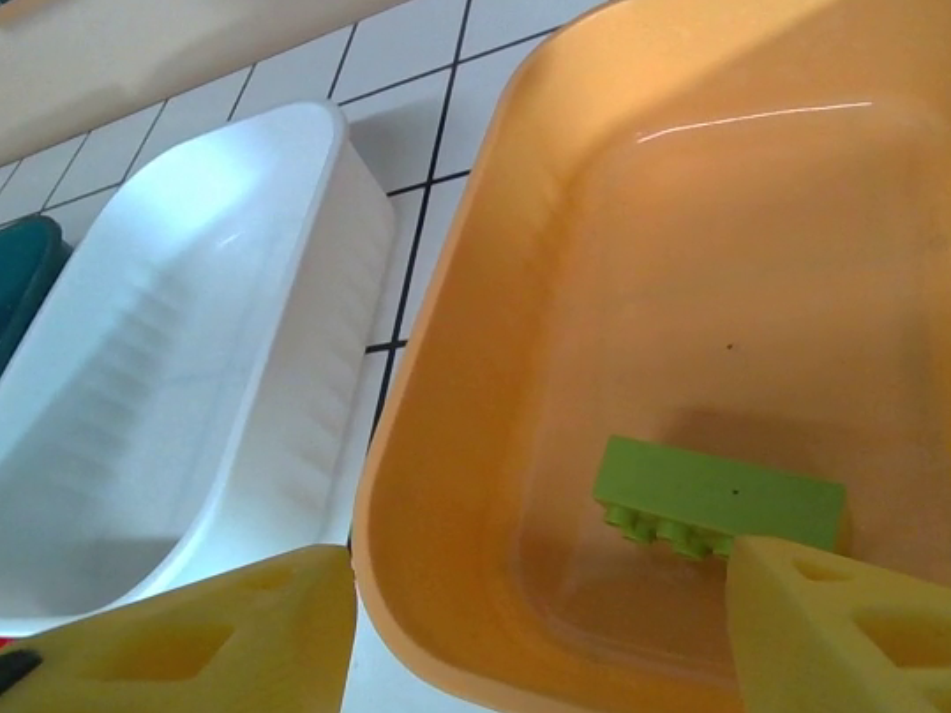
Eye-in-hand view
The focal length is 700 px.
(1) Estimate the true distance between the white tray at (152, 447) and the orange tray at (756, 230). Use a full sentence.
Solution: The estimated distance from the orange tray at (756, 230) to the white tray at (152, 447) is 295 mm.
(2) How long is the lime-green brick at (696, 500)? Use a full sentence.
Solution: The object referred to as the lime-green brick at (696, 500) is roughly 64 mm long.
(3) I want the one farther from the camera, the orange tray at (756, 230) or the lime-green brick at (696, 500). Use a full sentence.
Solution: When the orange tray at (756, 230) and the lime-green brick at (696, 500) are compared by camera distance, the farther is the orange tray.
